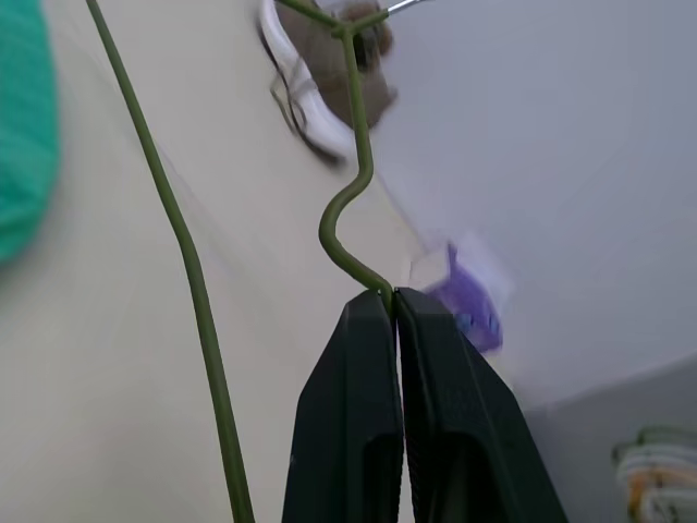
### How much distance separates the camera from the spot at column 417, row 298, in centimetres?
About 9.0 centimetres

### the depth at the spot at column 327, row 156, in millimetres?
About 553 millimetres

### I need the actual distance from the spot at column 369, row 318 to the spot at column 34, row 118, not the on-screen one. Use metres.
About 0.223 metres

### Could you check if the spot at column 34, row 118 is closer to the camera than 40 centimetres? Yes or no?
Yes

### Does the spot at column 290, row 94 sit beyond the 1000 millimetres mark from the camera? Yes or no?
No

